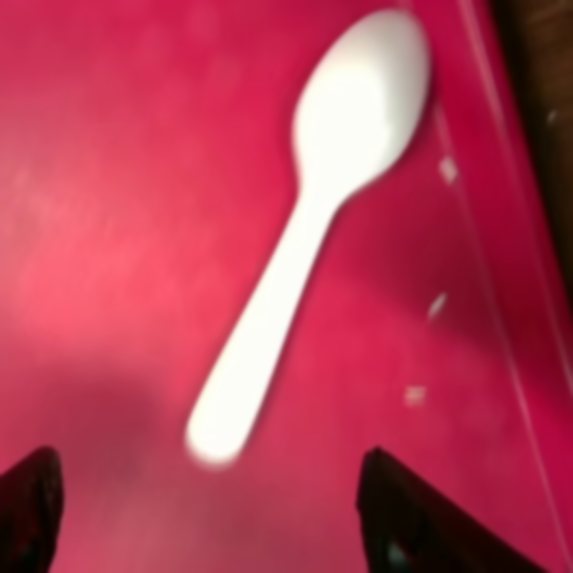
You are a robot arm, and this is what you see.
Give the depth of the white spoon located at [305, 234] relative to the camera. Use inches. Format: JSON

{"value_in": 6.7}

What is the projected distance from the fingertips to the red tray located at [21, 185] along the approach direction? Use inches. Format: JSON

{"value_in": 4.8}

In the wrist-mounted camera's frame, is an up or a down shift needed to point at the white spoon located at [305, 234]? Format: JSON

{"value": "up"}

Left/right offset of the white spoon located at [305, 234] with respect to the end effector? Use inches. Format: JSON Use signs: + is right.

{"right_in": 1.2}

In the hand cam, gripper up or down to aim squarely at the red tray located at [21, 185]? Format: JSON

{"value": "up"}

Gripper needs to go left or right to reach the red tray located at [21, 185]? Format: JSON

{"value": "left"}

